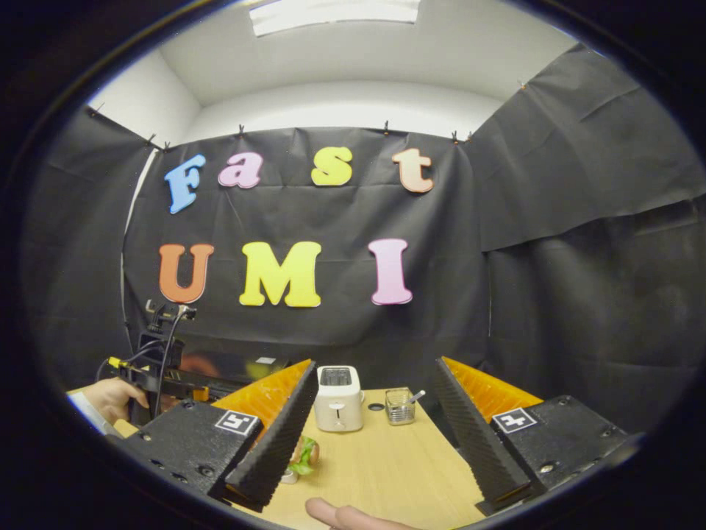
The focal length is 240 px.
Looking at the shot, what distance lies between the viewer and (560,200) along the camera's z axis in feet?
1.739

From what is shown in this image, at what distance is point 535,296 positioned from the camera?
66.0 cm

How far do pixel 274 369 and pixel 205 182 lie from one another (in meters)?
1.040

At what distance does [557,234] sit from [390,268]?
0.671 metres

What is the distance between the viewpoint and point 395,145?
109.6 centimetres

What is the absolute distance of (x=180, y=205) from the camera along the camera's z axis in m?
0.934

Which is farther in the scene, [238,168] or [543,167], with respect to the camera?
[238,168]

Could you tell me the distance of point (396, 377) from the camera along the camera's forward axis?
885 millimetres

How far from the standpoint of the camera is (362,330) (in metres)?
0.918

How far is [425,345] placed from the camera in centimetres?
92.1

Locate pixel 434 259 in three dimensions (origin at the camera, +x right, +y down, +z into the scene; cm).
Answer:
(36.0, -2.9, 99.6)

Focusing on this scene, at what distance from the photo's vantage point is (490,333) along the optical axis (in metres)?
0.905

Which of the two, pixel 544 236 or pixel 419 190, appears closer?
pixel 544 236

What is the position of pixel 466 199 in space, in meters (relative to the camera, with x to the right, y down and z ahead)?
(0.564, -0.379, 1.047)

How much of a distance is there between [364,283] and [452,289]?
0.392 meters

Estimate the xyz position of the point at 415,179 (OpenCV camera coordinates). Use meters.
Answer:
(0.298, -0.471, 1.046)

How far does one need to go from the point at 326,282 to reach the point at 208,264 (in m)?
0.542

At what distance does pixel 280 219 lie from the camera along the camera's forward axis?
982 mm

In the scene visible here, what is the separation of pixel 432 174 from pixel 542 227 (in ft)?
2.065

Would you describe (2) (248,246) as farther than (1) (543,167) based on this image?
Yes

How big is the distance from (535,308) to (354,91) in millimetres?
1870
